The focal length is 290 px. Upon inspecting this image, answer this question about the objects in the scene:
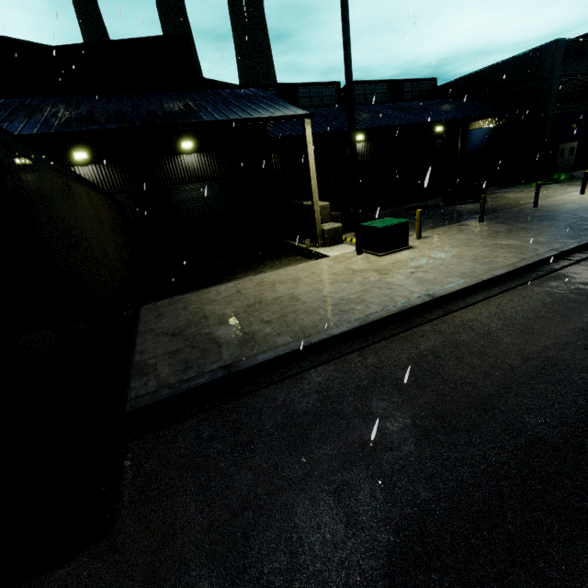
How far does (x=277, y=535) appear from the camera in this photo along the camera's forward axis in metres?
3.06

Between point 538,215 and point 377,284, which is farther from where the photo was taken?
point 538,215

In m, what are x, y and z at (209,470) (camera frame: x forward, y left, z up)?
(3.88, 1.11, -2.33)

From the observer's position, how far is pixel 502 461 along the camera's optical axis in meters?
3.45

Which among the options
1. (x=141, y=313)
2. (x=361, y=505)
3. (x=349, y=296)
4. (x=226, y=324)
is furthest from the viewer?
(x=141, y=313)

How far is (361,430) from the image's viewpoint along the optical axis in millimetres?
4129

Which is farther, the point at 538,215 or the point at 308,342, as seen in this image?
the point at 538,215

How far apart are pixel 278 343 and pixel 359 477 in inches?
120

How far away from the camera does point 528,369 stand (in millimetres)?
4762

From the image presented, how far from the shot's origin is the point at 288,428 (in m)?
4.34

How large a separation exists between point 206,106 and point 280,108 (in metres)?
3.22

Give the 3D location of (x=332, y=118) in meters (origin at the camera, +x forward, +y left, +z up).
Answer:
(21.47, -2.78, 12.78)

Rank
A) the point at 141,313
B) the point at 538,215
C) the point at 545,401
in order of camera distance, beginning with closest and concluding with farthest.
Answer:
1. the point at 545,401
2. the point at 141,313
3. the point at 538,215

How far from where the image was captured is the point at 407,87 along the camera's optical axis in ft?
99.3

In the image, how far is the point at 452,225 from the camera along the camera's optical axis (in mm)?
13719

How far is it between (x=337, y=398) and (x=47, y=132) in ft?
38.3

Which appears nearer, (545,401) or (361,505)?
(361,505)

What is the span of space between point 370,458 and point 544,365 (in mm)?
3438

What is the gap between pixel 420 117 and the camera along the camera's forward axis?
2267 cm

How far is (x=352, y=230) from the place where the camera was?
55.1 feet

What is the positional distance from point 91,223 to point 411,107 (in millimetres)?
28136

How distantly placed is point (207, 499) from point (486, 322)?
238 inches

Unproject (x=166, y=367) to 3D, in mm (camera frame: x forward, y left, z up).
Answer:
(5871, 2541, -1459)
